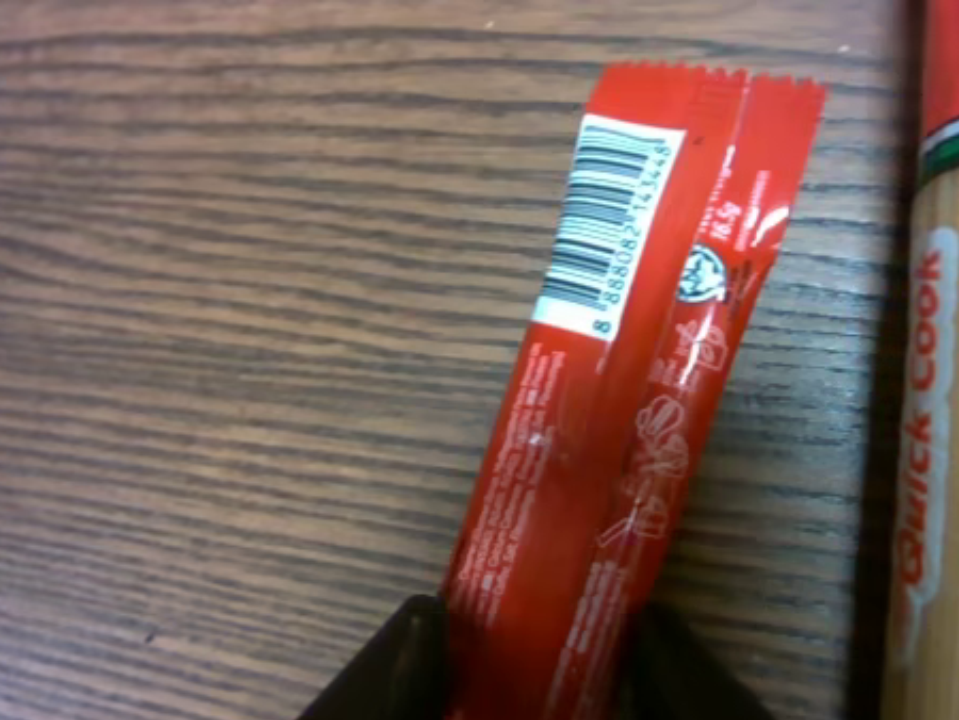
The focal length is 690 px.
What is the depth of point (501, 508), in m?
0.09
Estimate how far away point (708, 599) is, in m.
0.10
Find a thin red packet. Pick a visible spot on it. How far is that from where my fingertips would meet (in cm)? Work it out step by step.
Where the fingertips would meet: pixel (544, 634), depth ~ 9.5 cm
Thin red packet: pixel (695, 135), depth ~ 9.0 cm
Ahead = object depth - fingertip depth = 9.0 - 9.5 = -0.5 cm
Right of the fingertips ~ 2.0 cm
Down from the fingertips ~ -6.7 cm
Total distance = sqrt(ahead**2 + right**2 + down**2) = sqrt((-0.5)**2 + 2.0**2 + (-6.7)**2) = 7.0 cm
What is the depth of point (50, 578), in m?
0.12
